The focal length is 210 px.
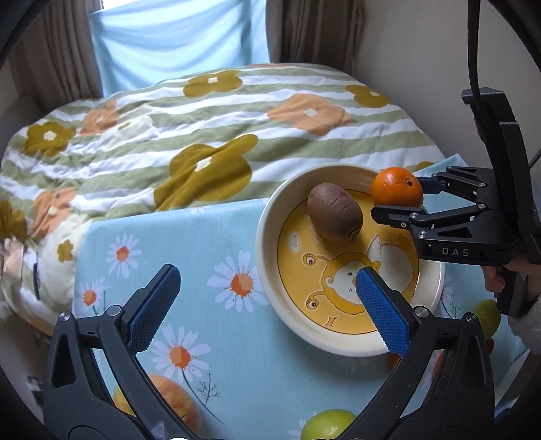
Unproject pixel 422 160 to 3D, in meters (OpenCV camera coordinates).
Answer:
(0.489, -0.149, 0.524)

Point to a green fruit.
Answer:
[326,425]

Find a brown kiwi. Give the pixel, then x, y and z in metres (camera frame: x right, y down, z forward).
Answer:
(334, 211), at (0.059, 0.004, 0.184)

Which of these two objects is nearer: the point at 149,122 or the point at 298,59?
the point at 149,122

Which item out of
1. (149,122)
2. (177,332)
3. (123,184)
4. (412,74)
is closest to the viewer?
(177,332)

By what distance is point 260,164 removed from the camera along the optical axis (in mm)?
505

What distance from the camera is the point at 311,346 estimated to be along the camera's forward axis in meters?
0.152

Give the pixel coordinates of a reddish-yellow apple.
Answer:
(175, 398)

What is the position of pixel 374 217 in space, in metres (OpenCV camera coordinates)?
(0.095, 0.010, 0.172)

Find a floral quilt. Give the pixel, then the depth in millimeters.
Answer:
(202,136), 587 millimeters

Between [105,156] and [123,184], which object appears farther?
[105,156]

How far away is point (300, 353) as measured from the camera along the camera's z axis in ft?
0.488

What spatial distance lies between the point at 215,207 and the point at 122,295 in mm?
149

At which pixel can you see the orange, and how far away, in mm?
(397, 187), 164 mm

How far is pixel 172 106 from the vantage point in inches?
26.88

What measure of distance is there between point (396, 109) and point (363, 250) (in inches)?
30.93

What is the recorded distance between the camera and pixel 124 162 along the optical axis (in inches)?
20.96

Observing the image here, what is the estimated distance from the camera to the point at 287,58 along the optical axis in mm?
1082

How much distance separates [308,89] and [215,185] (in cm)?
60.6

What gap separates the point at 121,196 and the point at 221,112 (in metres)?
0.425

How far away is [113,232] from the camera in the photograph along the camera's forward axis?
20.7cm

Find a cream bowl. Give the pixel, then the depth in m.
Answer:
(267, 237), 0.183 m

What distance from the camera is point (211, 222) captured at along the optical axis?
221 mm
